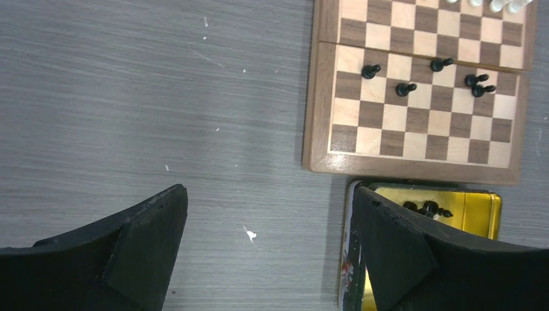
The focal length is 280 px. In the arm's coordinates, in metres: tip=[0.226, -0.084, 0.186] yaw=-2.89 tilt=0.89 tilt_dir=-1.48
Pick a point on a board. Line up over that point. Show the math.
Board: pixel (437, 134)
Going straight down, the gripper lands at: (241, 172)
Gap right in the picture ≈ 0.234 m
Gap up in the picture ≈ 0.046 m
Picture right, in the arm's axes = (cos(yaw), sin(yaw)) = (cos(-2.89), sin(-2.89)) = (-0.969, -0.249)
Picture up, in the arm's axes = (-sin(yaw), cos(yaw)) = (0.249, -0.969)
Move = gap right * picture right + gap up * picture up = 0.234 * (-0.969, -0.249) + 0.046 * (0.249, -0.969) = (-0.215, -0.103) m
Target = tip + move = (0.226, -0.084) + (-0.215, -0.103) = (0.011, -0.187) m
Distance to move = sqrt((-0.215)^2 + (-0.103)^2) = 0.238 m
Lined up before the move (within 0.02 m)? 0.238 >= 0.02, so no
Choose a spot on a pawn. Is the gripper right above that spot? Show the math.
Pawn: pixel (404, 87)
Going straight down, the gripper lands at: (241, 172)
Gap right in the picture ≈ 0.182 m
Gap up in the picture ≈ 0.098 m
Picture right, in the arm's axes = (cos(yaw), sin(yaw)) = (cos(-2.89), sin(-2.89)) = (-0.969, -0.249)
Picture up, in the arm's axes = (-sin(yaw), cos(yaw)) = (0.249, -0.969)
Move = gap right * picture right + gap up * picture up = 0.182 * (-0.969, -0.249) + 0.098 * (0.249, -0.969) = (-0.152, -0.140) m
Target = tip + move = (0.226, -0.084) + (-0.152, -0.140) = (0.074, -0.224) m
Distance to move = sqrt((-0.152)^2 + (-0.140)^2) = 0.207 m
Lined up (within 0.02 m)? 0.207 >= 0.02, so no
